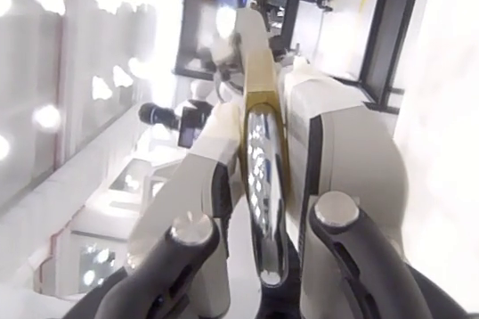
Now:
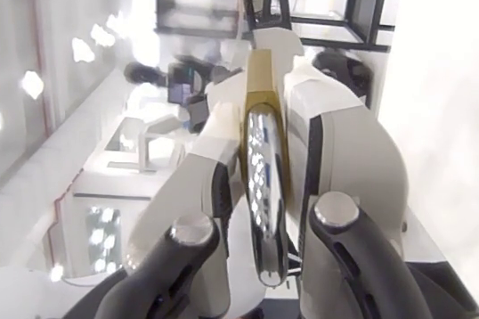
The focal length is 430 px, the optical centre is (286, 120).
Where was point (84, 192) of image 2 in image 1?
[82, 230]
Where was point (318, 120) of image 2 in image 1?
moved
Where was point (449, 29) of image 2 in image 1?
[457, 88]
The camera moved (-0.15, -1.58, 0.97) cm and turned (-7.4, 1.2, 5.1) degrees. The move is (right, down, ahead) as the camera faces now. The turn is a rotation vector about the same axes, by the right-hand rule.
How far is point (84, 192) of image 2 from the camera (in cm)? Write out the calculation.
Match in image 1: (82, 230)
Lens distortion: small
With the camera's turn undone = (82, 230) rotated by (7.4, -1.2, -5.1) degrees = (85, 191)
Parallax in x = 85 - 84 = 1 px, too small to triangulate
Depth ≈ 561.3 cm
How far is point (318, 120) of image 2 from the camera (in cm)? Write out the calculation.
Match in image 1: it moved, so can't triangulate
Depth ≈ 10.3 cm
